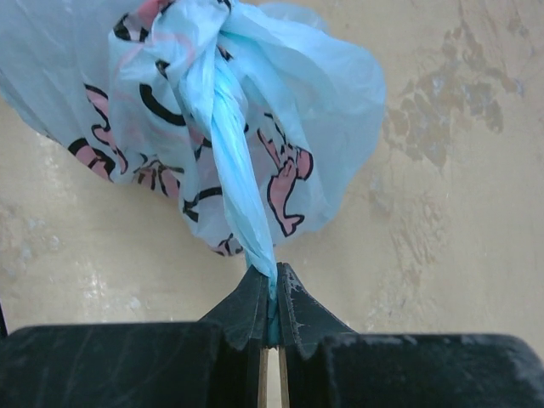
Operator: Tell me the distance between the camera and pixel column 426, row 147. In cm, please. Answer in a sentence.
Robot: I'd say 38.6 centimetres.
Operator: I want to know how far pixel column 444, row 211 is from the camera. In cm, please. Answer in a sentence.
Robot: The camera is 38.1 centimetres from pixel column 444, row 211.
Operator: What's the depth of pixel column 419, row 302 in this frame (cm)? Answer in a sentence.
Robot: I'd estimate 36.6 centimetres.
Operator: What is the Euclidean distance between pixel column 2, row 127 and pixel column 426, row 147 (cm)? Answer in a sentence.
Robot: They're about 40.6 centimetres apart.
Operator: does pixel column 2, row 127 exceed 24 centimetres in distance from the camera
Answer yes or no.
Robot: yes
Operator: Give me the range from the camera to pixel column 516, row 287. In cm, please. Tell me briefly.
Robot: About 38.3 centimetres.
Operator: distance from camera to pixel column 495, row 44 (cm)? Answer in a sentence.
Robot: It's 41.3 centimetres away.
